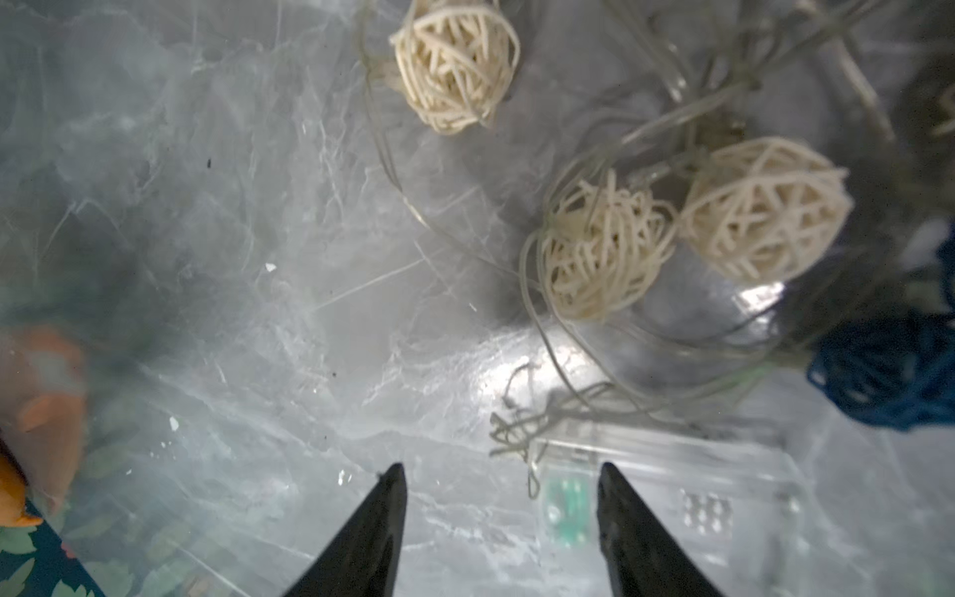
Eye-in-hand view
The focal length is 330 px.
Tell me which way, left or right, the TCP should go for the cream wicker ball at (638, 233). -> right
tool tip to the cream woven ball at (455, 44), in tool frame
(Unit: inches) -> left 0.4; up 4.0; forward 1.2
What is the remaining forward travel for the fingers to reach the cream wicker ball at (638, 233)? (Unit: inches) Just the number. -> 0.8
